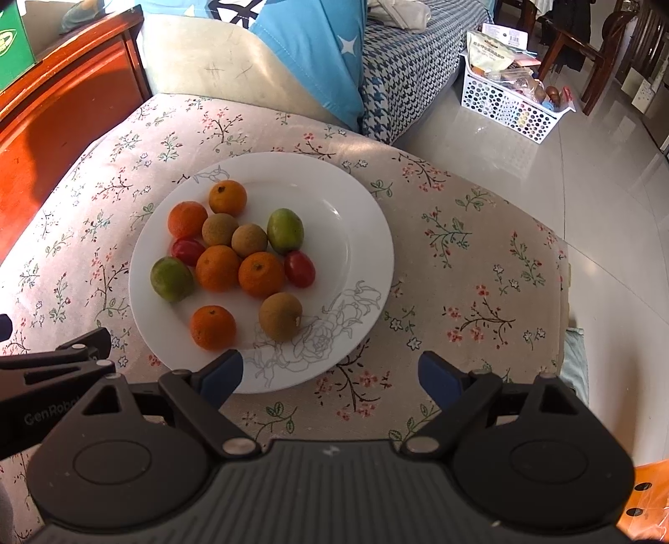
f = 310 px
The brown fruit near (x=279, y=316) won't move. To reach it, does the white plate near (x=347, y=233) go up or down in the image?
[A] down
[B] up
[A]
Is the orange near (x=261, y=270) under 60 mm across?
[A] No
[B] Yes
[B]
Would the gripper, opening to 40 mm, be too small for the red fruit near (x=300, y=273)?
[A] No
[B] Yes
[A]
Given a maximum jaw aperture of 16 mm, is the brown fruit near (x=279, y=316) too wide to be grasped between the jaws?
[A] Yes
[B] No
[A]
